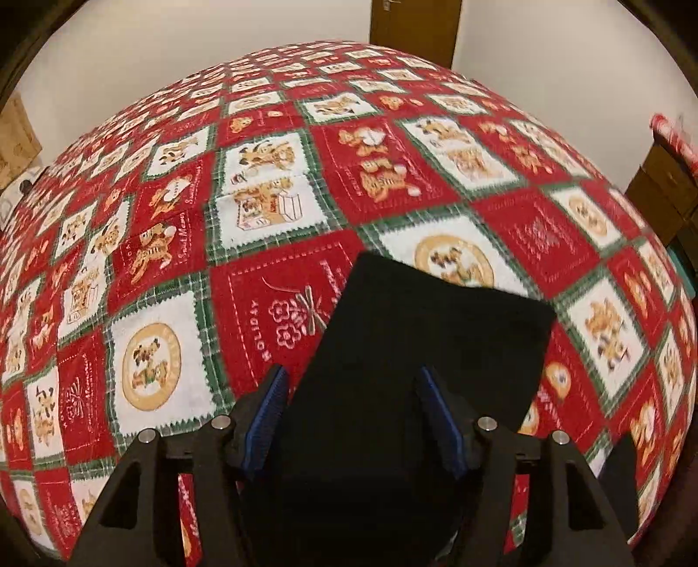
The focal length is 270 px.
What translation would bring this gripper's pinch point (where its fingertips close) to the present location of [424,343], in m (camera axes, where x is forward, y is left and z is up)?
(0.008, -0.037, 0.014)

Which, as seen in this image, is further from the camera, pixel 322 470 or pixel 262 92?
pixel 262 92

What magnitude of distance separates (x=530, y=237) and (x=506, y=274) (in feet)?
0.178

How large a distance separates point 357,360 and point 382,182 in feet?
0.503

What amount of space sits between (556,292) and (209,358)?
239mm

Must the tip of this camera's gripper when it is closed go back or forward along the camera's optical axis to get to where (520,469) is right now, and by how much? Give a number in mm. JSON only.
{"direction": "back", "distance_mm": 75}

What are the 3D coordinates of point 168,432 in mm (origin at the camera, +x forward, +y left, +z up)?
(114, 105, -76)

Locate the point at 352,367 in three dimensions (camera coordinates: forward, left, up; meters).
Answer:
(0.131, 0.000, -0.033)

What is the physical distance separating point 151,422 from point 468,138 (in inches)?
15.78

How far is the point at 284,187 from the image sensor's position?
20.6 cm

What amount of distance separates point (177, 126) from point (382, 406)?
507mm

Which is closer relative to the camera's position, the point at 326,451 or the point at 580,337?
the point at 326,451

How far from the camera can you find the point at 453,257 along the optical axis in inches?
6.79

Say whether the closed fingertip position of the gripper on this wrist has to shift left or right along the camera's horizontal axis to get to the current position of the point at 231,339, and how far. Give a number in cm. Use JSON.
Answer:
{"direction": "left", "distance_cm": 7.0}

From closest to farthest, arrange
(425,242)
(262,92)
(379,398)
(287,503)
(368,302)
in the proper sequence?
(287,503), (379,398), (368,302), (425,242), (262,92)

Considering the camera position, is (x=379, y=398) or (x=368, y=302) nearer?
(x=379, y=398)

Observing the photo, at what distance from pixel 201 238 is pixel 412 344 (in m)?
0.170

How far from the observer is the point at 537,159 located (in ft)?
0.804

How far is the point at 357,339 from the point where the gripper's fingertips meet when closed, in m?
0.019

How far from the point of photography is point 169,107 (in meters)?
0.409

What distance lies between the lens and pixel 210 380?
13.0cm

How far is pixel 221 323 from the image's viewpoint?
147 mm

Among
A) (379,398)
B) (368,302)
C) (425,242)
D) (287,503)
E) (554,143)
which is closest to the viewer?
(287,503)

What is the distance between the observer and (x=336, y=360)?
134 millimetres

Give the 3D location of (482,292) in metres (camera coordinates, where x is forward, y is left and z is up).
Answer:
(0.153, -0.081, 0.005)

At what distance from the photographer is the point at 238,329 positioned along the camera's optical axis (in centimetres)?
14.6

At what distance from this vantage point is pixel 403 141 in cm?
24.7
